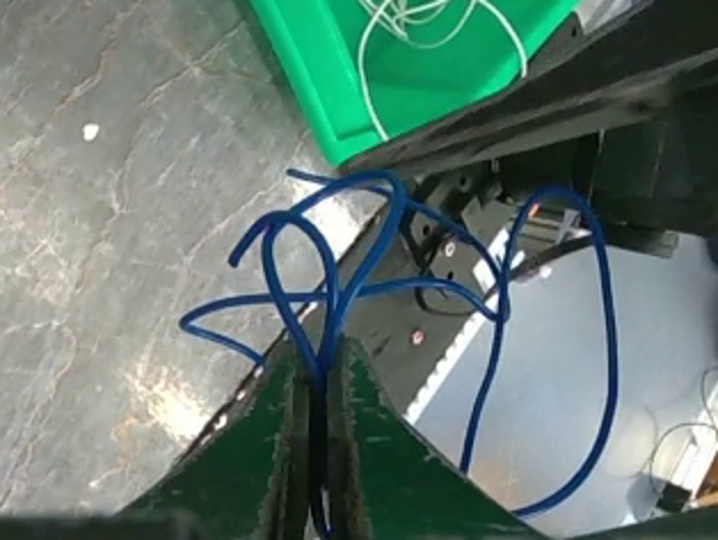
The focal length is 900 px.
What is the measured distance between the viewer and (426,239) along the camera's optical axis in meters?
0.51

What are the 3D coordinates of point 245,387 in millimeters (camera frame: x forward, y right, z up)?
(446, -56, -58)

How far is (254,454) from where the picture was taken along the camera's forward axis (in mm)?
93

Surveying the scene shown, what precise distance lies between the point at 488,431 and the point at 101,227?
0.34 meters

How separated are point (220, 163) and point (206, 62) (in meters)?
0.05

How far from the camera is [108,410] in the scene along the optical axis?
15.33 inches

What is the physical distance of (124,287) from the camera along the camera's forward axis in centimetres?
38.1

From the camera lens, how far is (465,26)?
435 mm

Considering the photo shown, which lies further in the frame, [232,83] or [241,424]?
[232,83]

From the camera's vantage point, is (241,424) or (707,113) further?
(707,113)

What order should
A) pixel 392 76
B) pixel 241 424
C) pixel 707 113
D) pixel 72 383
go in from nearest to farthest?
1. pixel 241 424
2. pixel 707 113
3. pixel 72 383
4. pixel 392 76

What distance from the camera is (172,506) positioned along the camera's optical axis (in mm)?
78

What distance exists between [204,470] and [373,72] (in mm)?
366

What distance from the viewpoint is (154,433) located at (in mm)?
410

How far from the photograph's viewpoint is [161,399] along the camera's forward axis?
0.41 metres

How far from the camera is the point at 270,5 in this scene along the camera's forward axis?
36.2 cm

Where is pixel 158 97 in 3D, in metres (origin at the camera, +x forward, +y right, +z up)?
(0.373, -0.085, 0.073)

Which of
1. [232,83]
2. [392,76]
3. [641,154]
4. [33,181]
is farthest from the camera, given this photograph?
[641,154]

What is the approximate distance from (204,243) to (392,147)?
0.817 feet

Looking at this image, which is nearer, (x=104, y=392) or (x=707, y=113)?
(x=707, y=113)

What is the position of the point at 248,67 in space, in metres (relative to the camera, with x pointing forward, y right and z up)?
(0.404, -0.051, 0.092)

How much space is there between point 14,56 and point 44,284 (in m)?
0.09

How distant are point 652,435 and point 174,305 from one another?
1.827 ft
